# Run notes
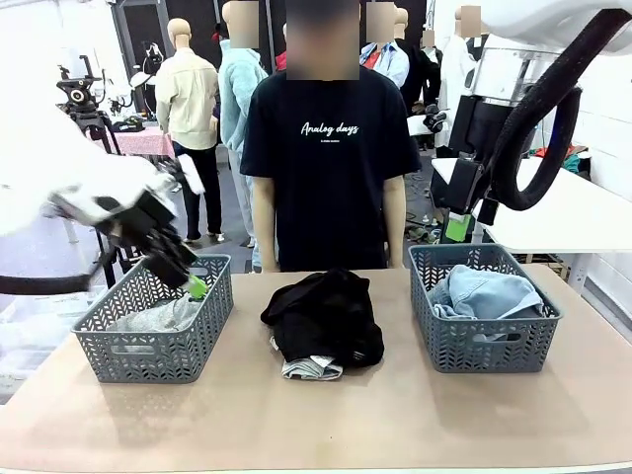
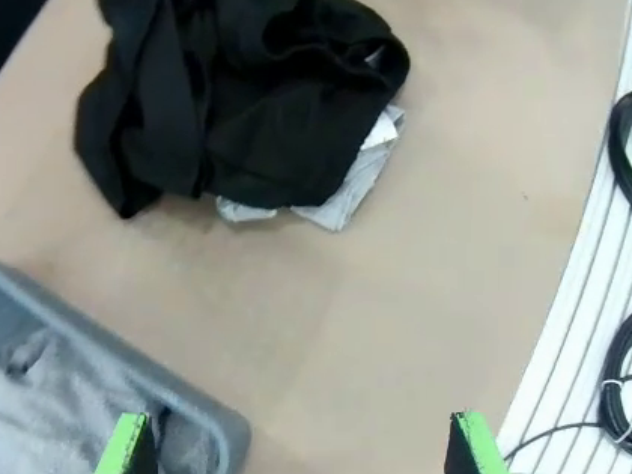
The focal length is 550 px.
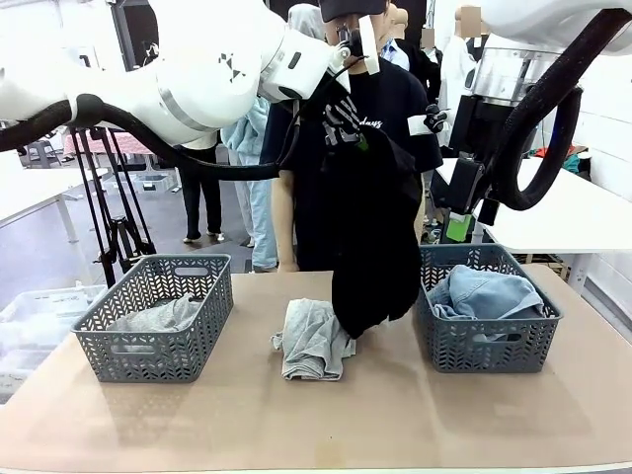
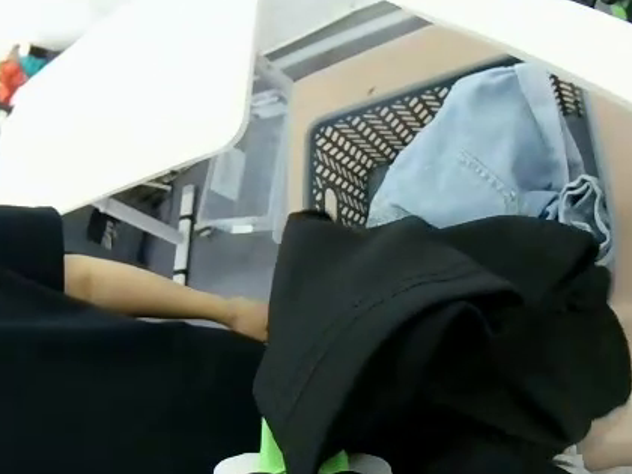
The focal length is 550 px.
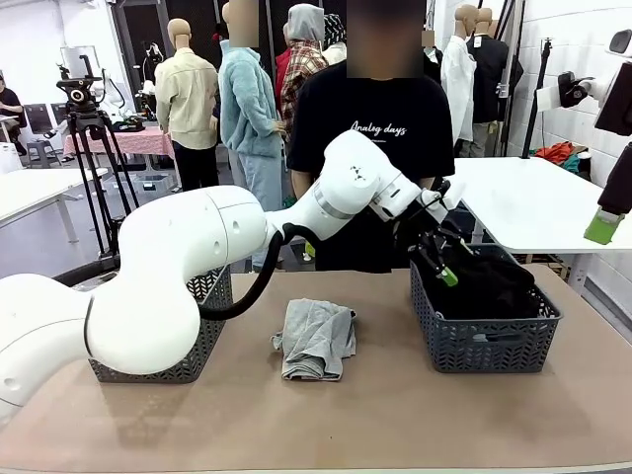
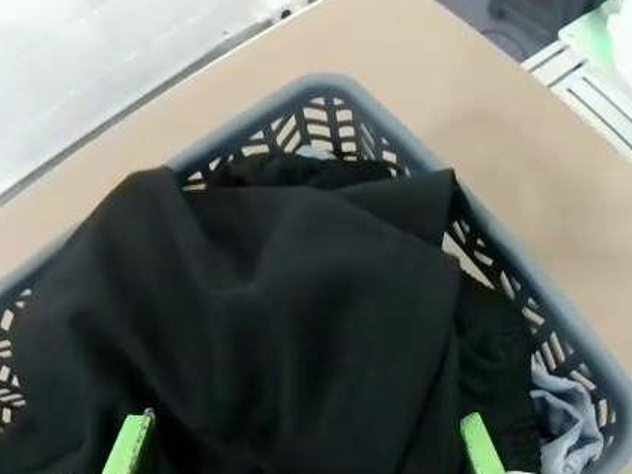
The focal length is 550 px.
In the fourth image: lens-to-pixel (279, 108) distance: 205.8 cm
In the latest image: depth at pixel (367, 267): 15.6 cm
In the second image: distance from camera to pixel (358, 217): 44.4 cm
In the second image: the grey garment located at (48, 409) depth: 33.7 cm
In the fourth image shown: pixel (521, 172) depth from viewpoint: 46.3 cm
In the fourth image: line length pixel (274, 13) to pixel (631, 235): 179.4 cm
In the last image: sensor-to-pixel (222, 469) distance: 14.2 cm
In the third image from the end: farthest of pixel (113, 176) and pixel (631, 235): pixel (113, 176)
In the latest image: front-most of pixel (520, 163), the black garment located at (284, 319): the black garment located at (284, 319)
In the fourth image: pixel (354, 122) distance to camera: 59.8 cm
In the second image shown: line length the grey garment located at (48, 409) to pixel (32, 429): 2.1 cm
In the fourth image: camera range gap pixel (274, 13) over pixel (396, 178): 145.5 cm
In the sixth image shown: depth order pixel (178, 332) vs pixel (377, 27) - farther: pixel (377, 27)
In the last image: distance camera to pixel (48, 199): 41.9 cm
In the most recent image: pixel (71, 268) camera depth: 18.3 cm
